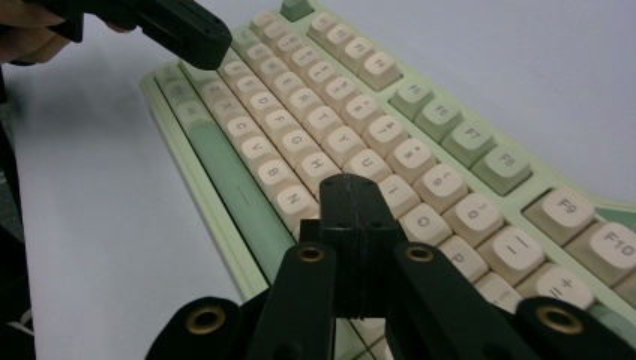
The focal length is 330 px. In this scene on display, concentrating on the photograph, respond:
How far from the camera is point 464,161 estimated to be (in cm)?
14.8

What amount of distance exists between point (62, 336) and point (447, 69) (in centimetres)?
27.2

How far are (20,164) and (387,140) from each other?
239 mm

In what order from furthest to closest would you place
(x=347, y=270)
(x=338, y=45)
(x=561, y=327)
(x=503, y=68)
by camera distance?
(x=503, y=68) > (x=338, y=45) > (x=347, y=270) > (x=561, y=327)

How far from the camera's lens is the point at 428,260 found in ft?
0.218

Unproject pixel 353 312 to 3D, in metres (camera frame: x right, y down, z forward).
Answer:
(0.009, 0.031, 0.077)

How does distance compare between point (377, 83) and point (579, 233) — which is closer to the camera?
point (579, 233)

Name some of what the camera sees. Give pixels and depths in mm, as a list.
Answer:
- keyboard (420, 113): 161 mm

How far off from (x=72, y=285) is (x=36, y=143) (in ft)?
0.403

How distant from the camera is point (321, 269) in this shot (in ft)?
0.212

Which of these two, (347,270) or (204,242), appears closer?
(347,270)

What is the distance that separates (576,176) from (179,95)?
231 mm

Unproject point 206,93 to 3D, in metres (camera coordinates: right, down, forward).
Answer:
(-0.066, -0.052, 0.195)

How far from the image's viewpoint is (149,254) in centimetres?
17.0

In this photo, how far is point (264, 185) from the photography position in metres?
0.154

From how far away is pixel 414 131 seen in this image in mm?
162

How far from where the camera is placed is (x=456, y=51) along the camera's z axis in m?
0.241

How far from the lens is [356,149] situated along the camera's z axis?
15.8 cm
